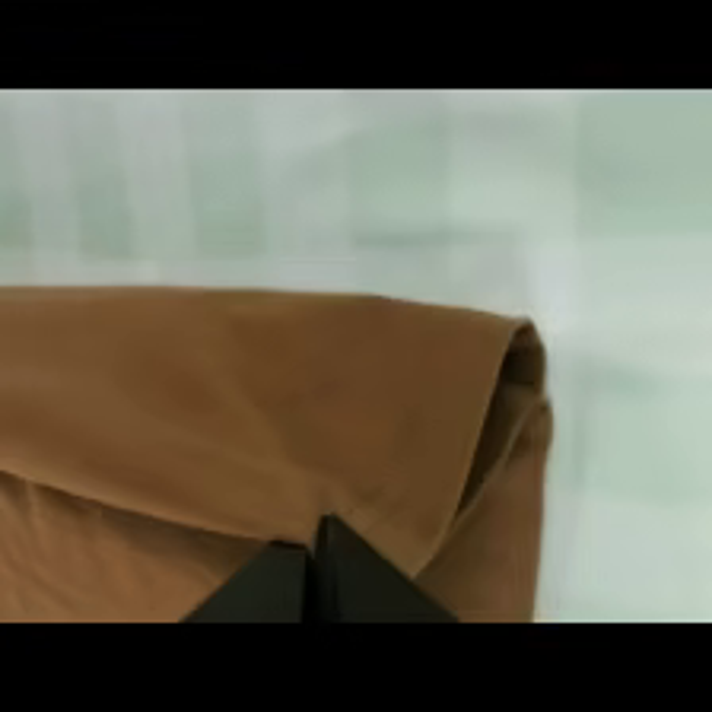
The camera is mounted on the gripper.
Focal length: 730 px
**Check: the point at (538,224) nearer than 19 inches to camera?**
yes

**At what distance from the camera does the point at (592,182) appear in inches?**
8.4 inches

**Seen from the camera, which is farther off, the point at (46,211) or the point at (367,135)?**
the point at (46,211)

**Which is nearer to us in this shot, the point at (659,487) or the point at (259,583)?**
the point at (259,583)

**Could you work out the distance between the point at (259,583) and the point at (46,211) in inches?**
11.6 inches

